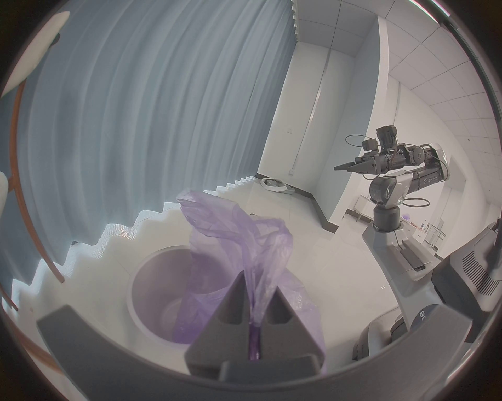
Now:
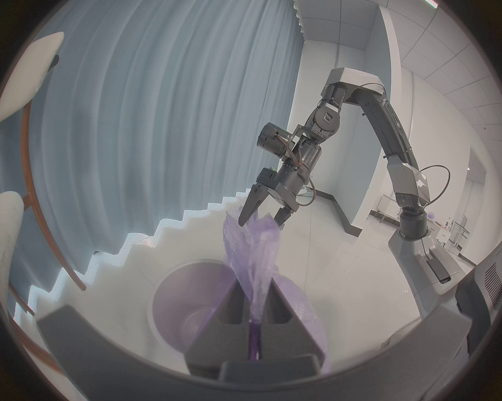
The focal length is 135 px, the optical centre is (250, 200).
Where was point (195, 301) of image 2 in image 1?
[175, 291]
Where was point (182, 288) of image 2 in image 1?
[162, 276]
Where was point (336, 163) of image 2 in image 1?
[316, 162]
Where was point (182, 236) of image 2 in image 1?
[162, 227]
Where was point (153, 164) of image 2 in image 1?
[135, 152]
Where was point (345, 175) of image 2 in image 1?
[324, 175]
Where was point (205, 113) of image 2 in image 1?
[191, 104]
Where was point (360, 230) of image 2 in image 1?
[336, 227]
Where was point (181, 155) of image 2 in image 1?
[164, 145]
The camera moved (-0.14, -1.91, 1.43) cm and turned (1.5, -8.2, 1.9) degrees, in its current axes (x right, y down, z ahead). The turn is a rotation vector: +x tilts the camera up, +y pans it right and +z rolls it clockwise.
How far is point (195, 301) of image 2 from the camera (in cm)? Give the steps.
In image 1: (175, 291)
Lens distortion: too large to triangulate
Depth by eye ≈ 35.1 cm
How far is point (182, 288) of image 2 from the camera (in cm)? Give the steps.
In image 1: (162, 276)
Lens distortion: too large to triangulate
Depth by eye ≈ 29.3 cm
